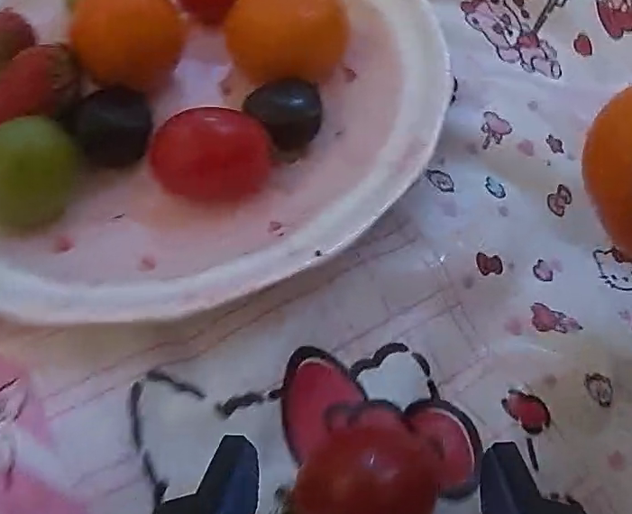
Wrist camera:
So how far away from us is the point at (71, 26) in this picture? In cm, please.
16.2
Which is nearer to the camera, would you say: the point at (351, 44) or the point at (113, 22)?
point at (113, 22)
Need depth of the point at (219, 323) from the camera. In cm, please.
14.4
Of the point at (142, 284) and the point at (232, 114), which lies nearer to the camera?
point at (142, 284)
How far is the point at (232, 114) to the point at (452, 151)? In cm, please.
7.2
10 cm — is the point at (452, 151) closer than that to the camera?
No.
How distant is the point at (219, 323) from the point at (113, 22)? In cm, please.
10.3
